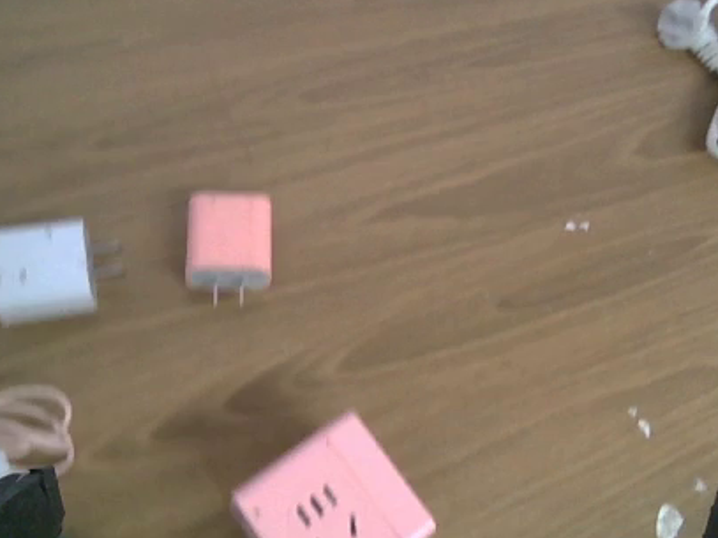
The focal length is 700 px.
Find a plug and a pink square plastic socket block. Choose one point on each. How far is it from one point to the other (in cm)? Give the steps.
Plug: at (44, 274), depth ≈ 31.5 cm
Pink square plastic socket block: at (330, 514), depth ≈ 26.5 cm
Gap in the image plane ≈ 16.2 cm
Depth gap = 31.5 - 26.5 = 5.0 cm
Distance = √(gap in the image plane² + depth gap²) = √(16.2² + 5.0²) = 17.0 cm
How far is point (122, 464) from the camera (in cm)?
31.3
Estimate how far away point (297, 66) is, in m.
0.431
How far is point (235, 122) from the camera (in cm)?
40.4
